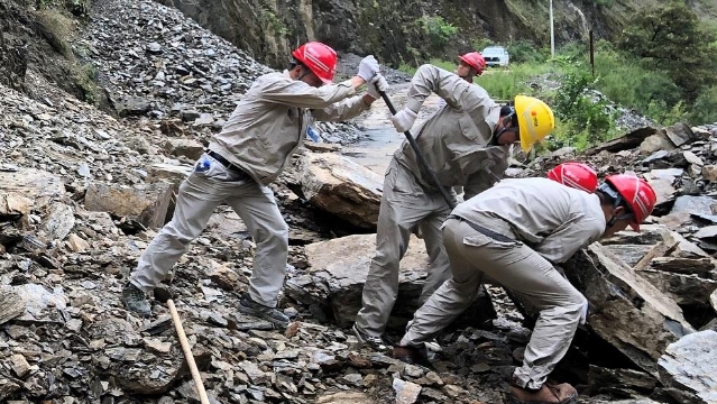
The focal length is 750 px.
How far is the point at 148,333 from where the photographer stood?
13.0 ft

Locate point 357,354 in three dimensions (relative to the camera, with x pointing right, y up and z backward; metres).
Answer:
(-0.01, -0.92, -4.56)

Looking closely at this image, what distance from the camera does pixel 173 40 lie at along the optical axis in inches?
593

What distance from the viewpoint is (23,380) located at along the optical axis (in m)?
3.32

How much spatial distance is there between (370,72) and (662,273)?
249 cm

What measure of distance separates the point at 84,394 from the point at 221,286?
2042mm

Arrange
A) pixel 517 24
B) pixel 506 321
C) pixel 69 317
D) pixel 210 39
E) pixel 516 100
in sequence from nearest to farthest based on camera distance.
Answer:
pixel 69 317, pixel 516 100, pixel 506 321, pixel 210 39, pixel 517 24

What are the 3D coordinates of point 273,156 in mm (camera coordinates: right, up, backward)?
(-520, 277, -4578)

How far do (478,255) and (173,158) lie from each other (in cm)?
576

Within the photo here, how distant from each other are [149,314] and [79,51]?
1052cm

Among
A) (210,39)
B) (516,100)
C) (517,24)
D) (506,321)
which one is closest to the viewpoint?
(516,100)

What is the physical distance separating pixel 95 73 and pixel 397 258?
31.5 feet

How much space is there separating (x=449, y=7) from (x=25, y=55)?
34117 mm

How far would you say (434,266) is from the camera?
5125mm

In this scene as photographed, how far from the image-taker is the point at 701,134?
1159 centimetres

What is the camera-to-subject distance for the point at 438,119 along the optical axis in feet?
16.3

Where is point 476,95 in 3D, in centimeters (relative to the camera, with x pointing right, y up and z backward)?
(75, 68, -480)

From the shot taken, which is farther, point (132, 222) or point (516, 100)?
point (132, 222)

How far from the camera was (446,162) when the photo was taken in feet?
16.3

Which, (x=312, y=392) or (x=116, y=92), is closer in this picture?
(x=312, y=392)

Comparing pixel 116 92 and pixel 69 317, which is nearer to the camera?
pixel 69 317

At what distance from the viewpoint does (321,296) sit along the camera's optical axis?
5.36 m

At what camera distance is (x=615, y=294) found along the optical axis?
435 cm
